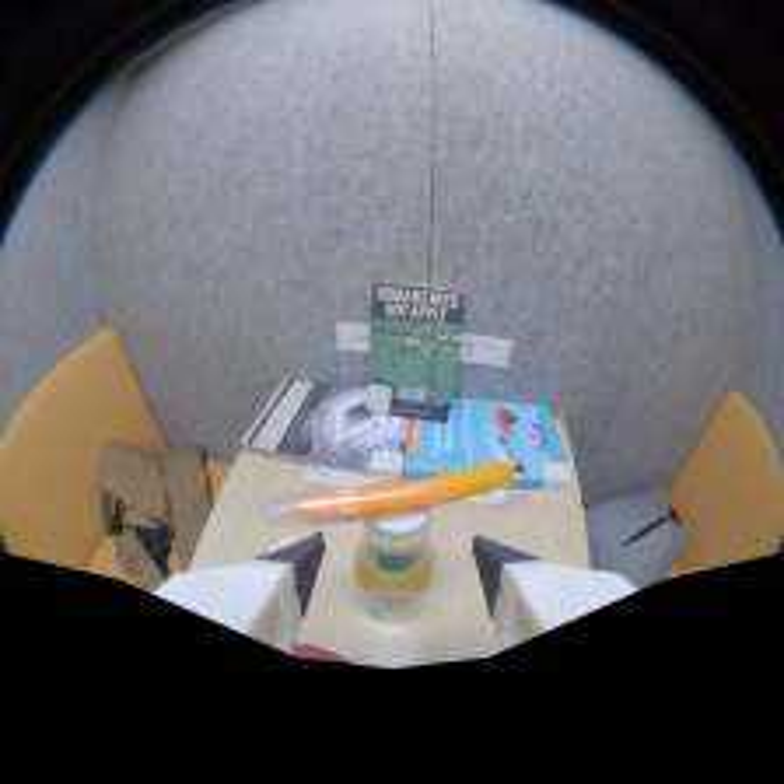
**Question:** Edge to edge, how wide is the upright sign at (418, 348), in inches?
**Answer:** 5 inches

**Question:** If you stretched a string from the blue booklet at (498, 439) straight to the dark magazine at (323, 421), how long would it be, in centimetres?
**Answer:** 29 centimetres

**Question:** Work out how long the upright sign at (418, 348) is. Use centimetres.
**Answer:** 20 centimetres

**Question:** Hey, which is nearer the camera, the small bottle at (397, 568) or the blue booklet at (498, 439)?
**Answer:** The small bottle

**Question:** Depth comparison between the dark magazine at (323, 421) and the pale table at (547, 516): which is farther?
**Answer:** The dark magazine

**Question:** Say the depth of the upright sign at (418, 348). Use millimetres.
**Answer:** 470 millimetres

